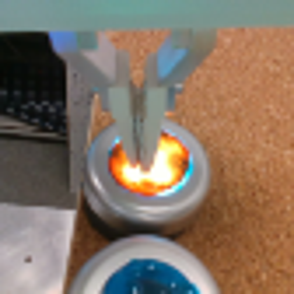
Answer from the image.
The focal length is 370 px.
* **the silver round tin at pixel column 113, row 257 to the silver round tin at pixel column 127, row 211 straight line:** 2.5 centimetres
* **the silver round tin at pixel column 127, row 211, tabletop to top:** 4.1 centimetres
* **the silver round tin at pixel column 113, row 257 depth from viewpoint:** 15.5 centimetres
